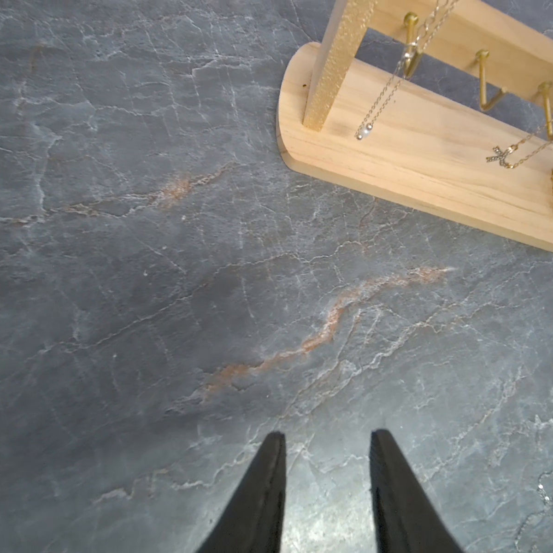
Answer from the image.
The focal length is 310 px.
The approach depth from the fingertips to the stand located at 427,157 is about 0.171 metres.
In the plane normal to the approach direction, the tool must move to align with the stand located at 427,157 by 0.076 metres right and 0.056 metres up.
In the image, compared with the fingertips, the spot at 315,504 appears lower.
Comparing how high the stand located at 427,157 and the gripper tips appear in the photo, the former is higher.
